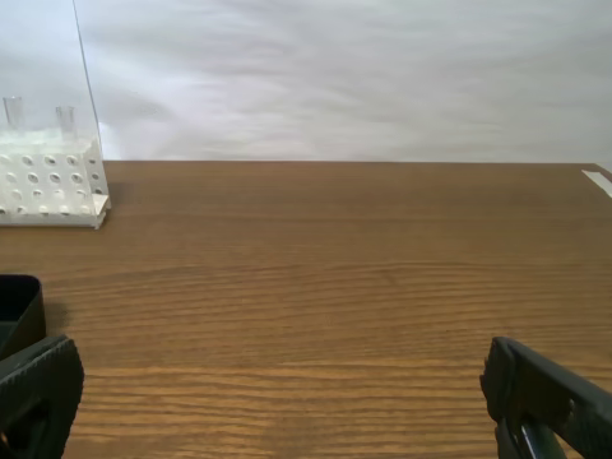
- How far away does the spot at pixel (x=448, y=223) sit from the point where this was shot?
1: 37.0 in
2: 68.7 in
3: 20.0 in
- 3
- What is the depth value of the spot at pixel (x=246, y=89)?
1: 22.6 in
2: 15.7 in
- 1
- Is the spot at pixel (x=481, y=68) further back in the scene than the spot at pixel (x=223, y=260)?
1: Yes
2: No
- 1
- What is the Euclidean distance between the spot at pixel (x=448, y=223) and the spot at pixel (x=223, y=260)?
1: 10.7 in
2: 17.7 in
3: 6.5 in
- 1
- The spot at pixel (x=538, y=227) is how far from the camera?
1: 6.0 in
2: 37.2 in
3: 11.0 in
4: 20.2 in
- 4
